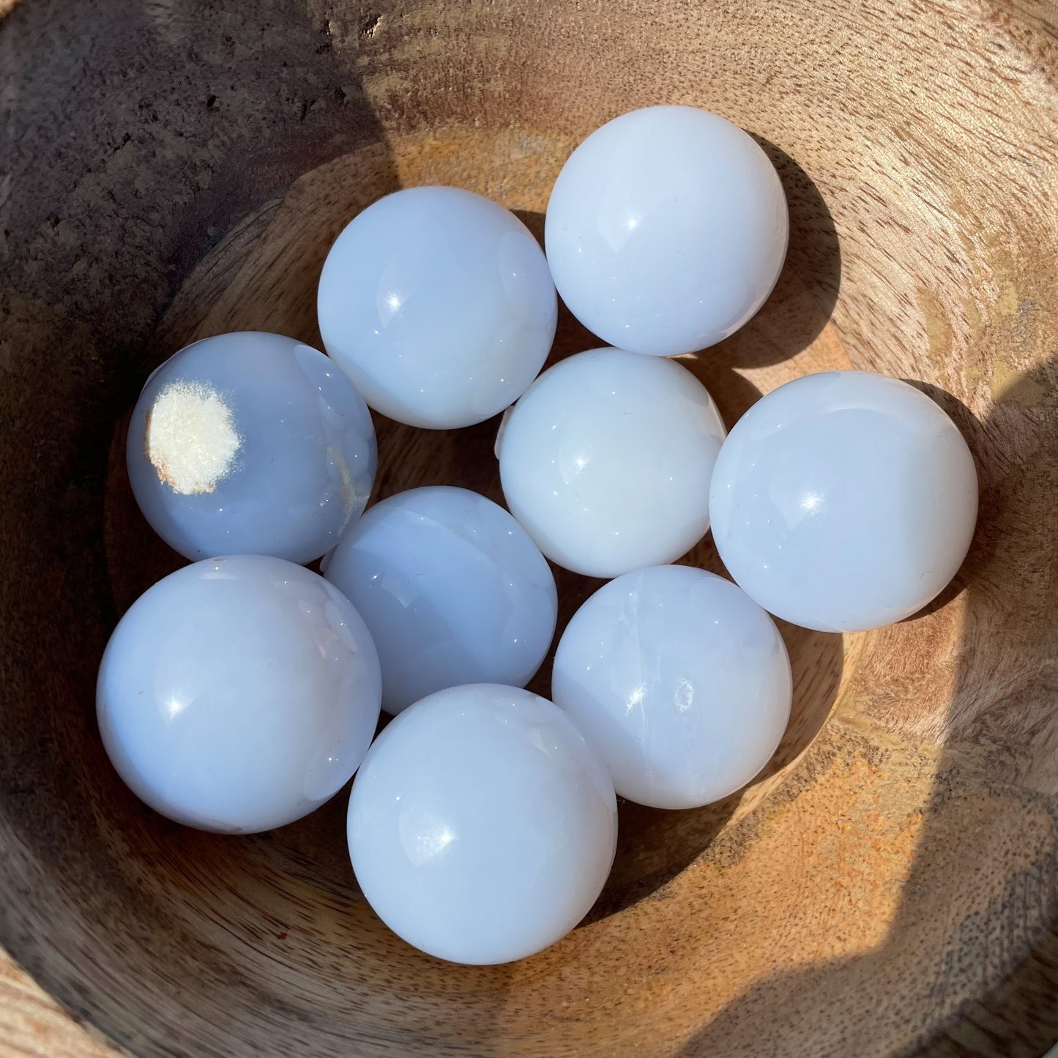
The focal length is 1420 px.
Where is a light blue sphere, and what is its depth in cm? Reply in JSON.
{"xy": [238, 694], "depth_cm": 11.7}
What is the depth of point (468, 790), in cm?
11.5
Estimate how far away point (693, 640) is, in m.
0.126
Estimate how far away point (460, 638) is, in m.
0.132
